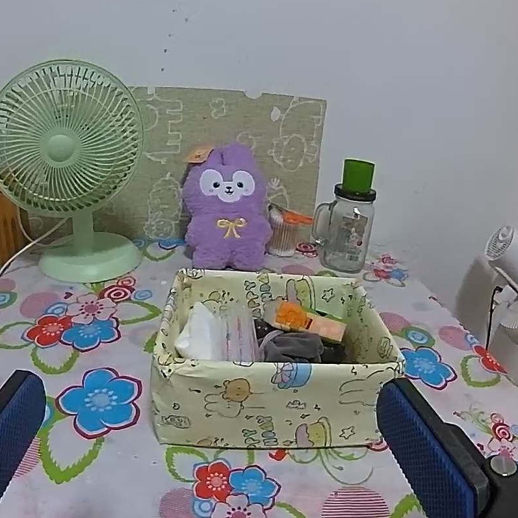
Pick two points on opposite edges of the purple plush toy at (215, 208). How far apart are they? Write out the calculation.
True size ≈ 12.7 cm
Edges: (188, 211), (265, 205)
Size in pixels = √((265 − 188)² + (211 − 205)²) = 77 px
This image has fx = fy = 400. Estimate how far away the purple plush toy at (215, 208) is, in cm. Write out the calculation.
Distance from the camera = focal length × true size ÷ size in pixels = 400 × 12.7 ÷ 77 = 66.0 cm
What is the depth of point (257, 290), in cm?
40.9
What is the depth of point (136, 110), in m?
0.487
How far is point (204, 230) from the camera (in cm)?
62.7
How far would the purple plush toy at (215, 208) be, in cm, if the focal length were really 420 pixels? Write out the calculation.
Distance from the camera = focal length × true size ÷ size in pixels = 420 × 12.7 ÷ 77 = 69.3 cm
